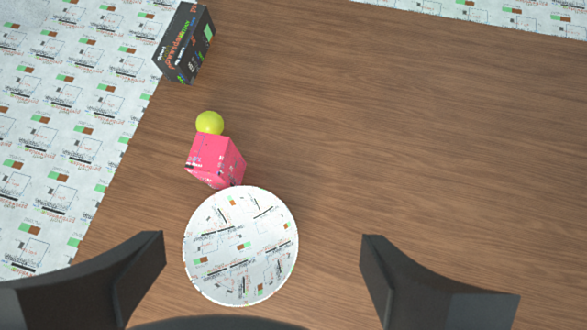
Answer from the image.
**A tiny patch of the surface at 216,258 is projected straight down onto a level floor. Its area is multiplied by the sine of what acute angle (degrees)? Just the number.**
38

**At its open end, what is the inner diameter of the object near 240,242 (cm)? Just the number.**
13.7

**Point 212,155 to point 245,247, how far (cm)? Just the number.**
14.8

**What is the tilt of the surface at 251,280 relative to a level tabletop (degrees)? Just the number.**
52

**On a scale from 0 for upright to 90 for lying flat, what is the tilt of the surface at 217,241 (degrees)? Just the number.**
40

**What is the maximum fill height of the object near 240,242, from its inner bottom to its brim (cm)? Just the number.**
6.4

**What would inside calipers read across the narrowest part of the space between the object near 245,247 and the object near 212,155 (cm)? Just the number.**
0.7

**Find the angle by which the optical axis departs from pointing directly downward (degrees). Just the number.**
18

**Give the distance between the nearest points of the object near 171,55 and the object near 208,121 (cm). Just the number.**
7.7

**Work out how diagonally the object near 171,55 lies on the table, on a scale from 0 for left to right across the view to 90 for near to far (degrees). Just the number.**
75

